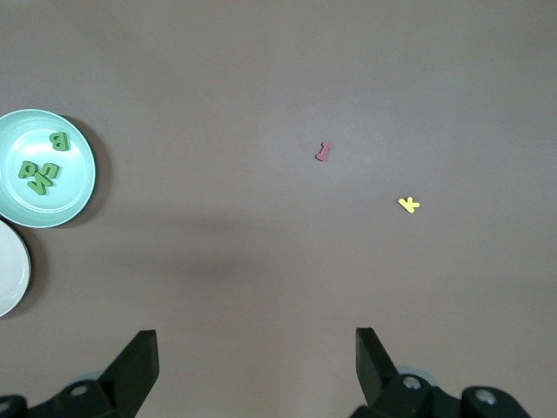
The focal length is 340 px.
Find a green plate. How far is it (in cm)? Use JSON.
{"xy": [39, 198], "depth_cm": 58.3}
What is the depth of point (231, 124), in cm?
58.0
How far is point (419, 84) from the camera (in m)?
0.57
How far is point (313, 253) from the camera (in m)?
0.60
